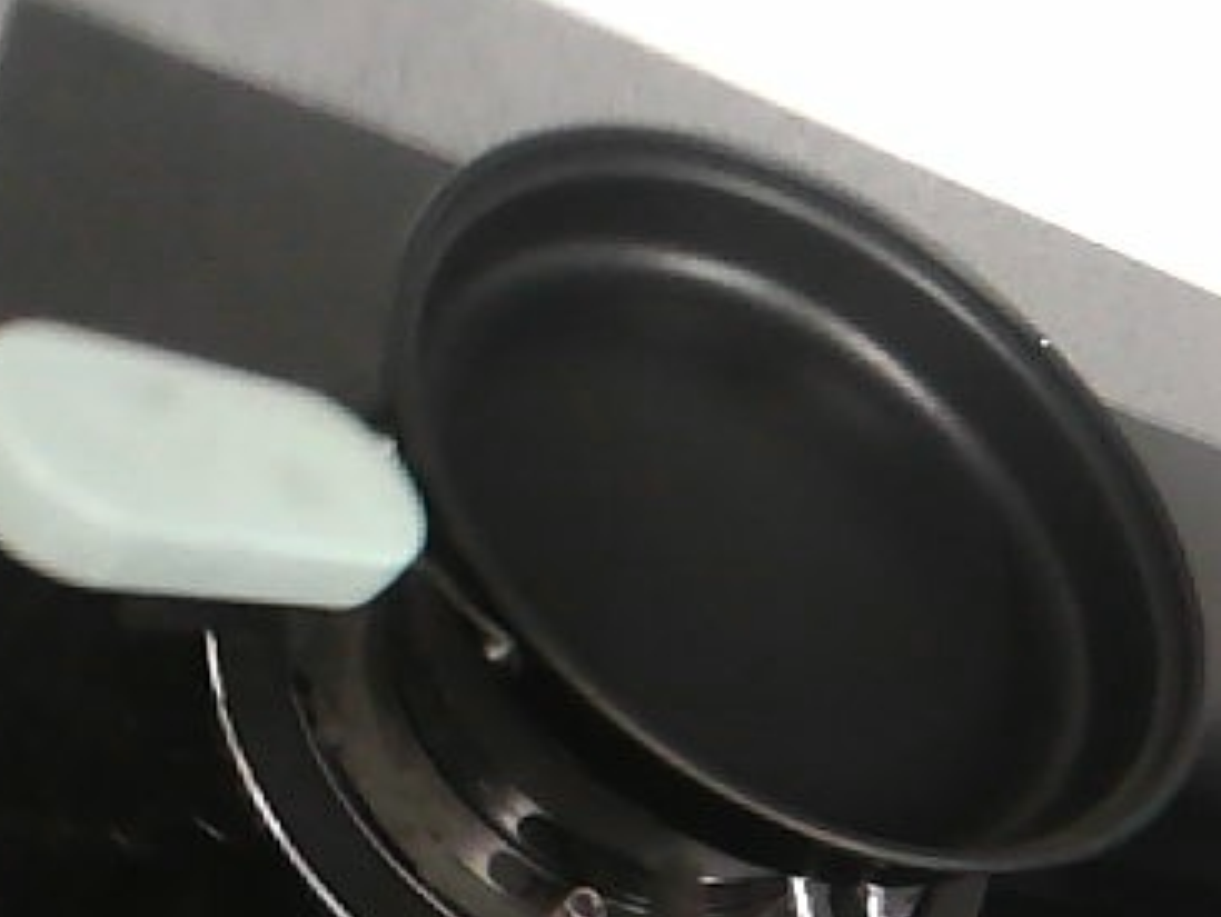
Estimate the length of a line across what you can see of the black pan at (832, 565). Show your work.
Real size: about 15.9 cm
Edges: (410, 251), (1159, 798)
Size in pixels = sqrt((1159 - 410)^2 + (798 - 251)^2) = 927 px
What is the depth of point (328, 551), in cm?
20.5
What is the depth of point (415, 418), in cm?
25.1
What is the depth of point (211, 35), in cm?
43.4
